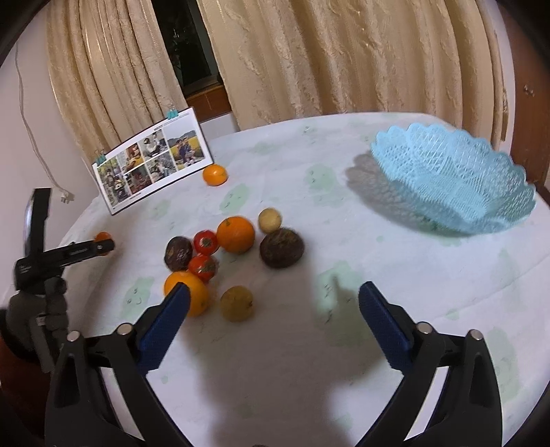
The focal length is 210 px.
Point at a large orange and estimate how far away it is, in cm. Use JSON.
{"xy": [235, 233], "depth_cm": 19.7}
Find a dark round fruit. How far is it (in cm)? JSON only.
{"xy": [281, 249], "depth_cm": 17.7}
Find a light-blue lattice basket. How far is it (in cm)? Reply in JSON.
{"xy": [434, 171], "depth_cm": 22.2}
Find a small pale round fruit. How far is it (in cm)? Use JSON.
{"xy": [235, 303], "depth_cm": 14.6}
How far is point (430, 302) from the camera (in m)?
0.12
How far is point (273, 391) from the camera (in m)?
0.11
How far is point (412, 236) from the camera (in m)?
0.17
